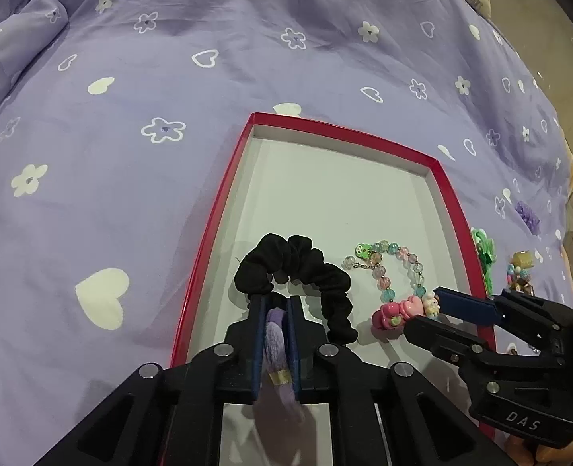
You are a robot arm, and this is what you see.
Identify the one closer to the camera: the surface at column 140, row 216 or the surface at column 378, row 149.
surface at column 140, row 216
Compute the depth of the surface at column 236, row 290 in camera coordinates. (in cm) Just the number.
14.2
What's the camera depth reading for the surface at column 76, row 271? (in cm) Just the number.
10.9
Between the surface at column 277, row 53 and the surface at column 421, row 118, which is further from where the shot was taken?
surface at column 421, row 118
